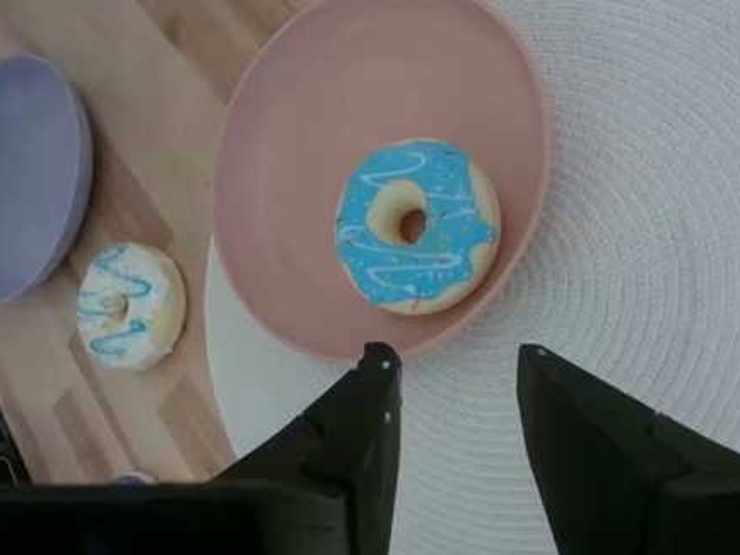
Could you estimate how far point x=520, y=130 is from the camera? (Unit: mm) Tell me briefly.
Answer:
Around 248 mm.
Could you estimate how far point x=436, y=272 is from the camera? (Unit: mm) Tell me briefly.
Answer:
Around 244 mm.
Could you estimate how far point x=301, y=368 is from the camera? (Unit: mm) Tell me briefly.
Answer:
Around 316 mm.
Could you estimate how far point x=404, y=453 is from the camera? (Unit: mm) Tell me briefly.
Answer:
Around 280 mm.
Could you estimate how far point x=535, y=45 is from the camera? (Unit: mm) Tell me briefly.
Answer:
Around 262 mm.
